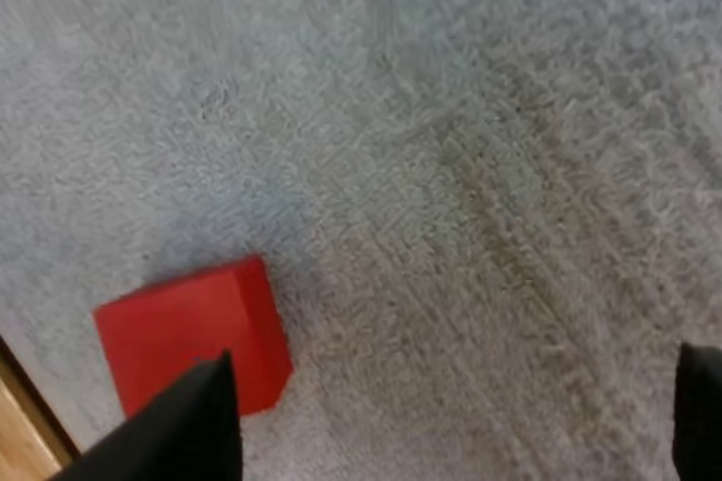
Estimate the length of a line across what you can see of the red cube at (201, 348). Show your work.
Real size ~ 5.2 cm
Opposite edges: (112, 375), (282, 325)
Size in the image = sqrt((282 - 112)**2 + (375 - 325)**2) = 177 px
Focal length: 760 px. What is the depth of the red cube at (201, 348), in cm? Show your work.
Depth = focal length * real size / size in the image = 760 * 5.2 / 177 = 22.3 cm
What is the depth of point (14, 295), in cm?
24.2
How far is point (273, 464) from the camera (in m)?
0.246
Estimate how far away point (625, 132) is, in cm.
24.6
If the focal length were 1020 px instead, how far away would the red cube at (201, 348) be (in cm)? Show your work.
Depth = focal length * real size / size in the image = 1020 * 5.2 / 177 = 30.0 cm
